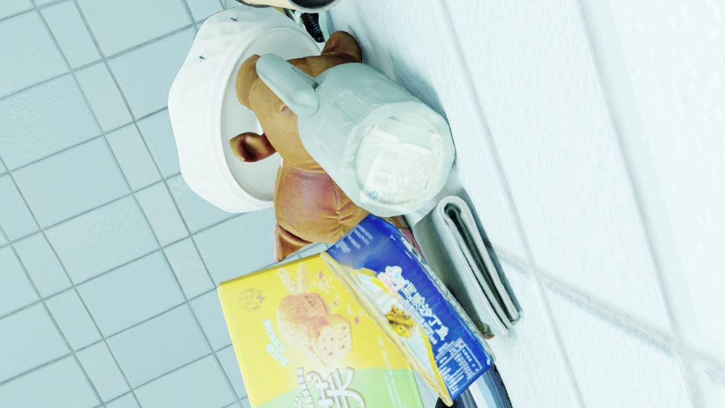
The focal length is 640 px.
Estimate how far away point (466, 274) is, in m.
0.47
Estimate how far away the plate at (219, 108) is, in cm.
63.0
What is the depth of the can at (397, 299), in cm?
45.8
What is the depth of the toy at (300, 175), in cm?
58.9
